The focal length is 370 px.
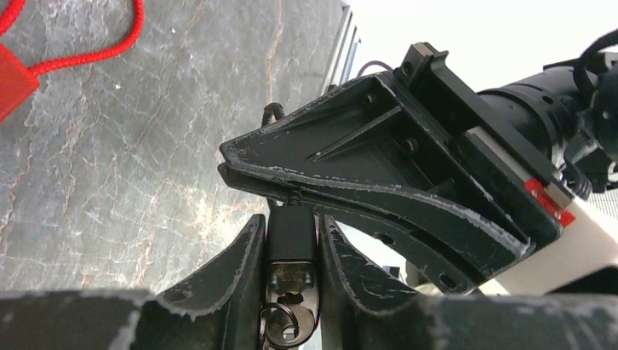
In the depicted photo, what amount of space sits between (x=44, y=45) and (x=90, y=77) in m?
0.028

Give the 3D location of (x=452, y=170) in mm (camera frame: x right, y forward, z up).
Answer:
(58, 152, 2)

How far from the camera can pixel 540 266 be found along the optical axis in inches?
6.01

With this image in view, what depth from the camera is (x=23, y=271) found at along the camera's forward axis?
17.4 cm

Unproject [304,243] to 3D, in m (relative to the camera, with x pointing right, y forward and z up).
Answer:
(-0.002, 0.119, -0.022)

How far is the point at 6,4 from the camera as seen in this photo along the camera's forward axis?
0.562 ft

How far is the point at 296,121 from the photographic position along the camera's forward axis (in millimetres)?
164

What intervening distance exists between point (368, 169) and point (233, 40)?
242mm

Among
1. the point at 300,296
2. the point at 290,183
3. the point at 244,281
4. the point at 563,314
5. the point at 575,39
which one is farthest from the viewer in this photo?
the point at 575,39

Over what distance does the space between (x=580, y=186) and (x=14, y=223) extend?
1.043 ft

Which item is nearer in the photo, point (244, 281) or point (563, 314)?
point (563, 314)

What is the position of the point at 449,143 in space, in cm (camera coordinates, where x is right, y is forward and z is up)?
(5.8, 15.4, 1.3)

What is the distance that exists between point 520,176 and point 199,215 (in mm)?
227

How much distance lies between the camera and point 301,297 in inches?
4.55

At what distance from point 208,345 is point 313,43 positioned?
51.5 centimetres

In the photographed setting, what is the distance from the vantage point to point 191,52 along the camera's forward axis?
28.9 cm

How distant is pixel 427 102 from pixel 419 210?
0.179 ft

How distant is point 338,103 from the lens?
17.0 centimetres

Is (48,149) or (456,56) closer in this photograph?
(48,149)

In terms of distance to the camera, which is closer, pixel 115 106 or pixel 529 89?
pixel 529 89

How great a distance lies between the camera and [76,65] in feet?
0.661

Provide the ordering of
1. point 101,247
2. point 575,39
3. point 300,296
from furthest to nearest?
point 575,39, point 101,247, point 300,296

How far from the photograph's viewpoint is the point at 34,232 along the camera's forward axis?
179mm
